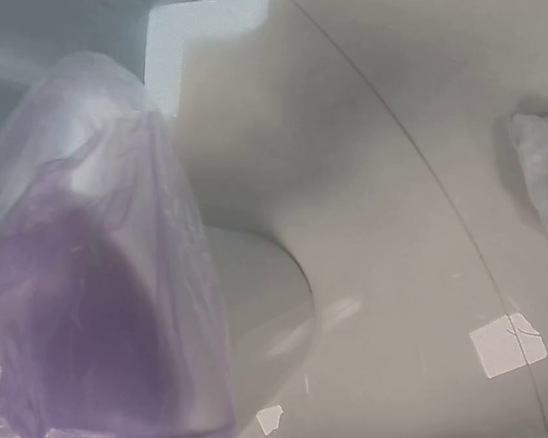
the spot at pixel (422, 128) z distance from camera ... 30.7 cm.
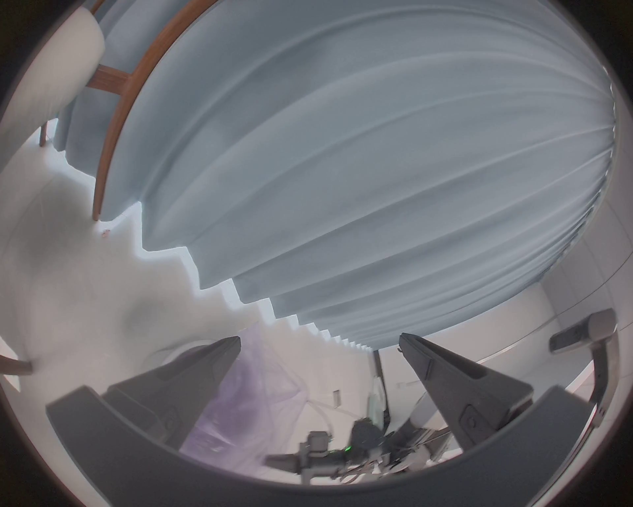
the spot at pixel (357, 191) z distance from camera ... 31.0 cm.
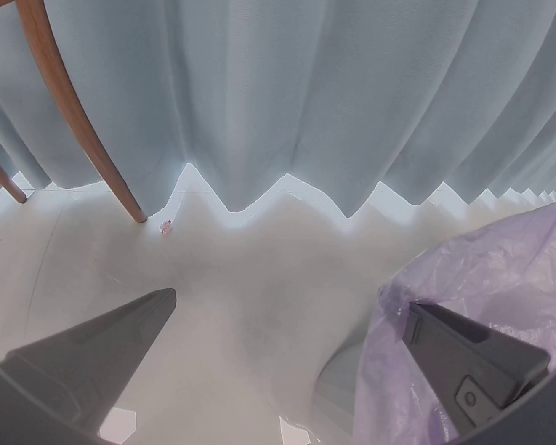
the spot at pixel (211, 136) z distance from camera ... 27.2 cm.
